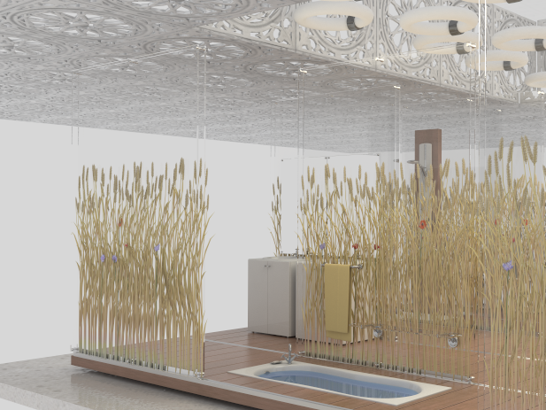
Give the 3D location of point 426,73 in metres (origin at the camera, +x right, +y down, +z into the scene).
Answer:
(1.22, -1.05, 6.16)

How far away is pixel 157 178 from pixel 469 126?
2557 millimetres

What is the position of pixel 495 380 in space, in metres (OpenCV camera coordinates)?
(1.25, 0.99, 4.32)

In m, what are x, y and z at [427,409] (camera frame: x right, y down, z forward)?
(1.02, 1.35, 5.11)

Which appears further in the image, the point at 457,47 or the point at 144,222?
the point at 144,222

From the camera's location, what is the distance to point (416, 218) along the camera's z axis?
20.4 feet

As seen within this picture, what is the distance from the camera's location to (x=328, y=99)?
6.89 meters

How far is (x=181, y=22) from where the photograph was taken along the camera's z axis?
629 centimetres

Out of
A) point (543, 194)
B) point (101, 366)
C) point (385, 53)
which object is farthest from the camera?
point (385, 53)

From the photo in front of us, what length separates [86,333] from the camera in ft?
23.8

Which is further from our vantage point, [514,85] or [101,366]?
[101,366]

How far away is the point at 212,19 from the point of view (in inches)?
243

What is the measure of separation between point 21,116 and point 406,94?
811cm

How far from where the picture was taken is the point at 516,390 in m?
4.23

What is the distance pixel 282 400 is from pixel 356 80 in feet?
9.09

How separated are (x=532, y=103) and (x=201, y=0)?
2.55 m

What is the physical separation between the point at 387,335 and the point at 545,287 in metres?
2.43

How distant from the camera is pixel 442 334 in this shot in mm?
5807

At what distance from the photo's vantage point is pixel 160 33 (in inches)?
263

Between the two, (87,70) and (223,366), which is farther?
(87,70)

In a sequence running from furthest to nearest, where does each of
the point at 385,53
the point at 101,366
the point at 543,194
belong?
the point at 385,53
the point at 101,366
the point at 543,194

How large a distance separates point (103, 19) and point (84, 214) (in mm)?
1888

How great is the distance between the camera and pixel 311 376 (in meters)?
6.41
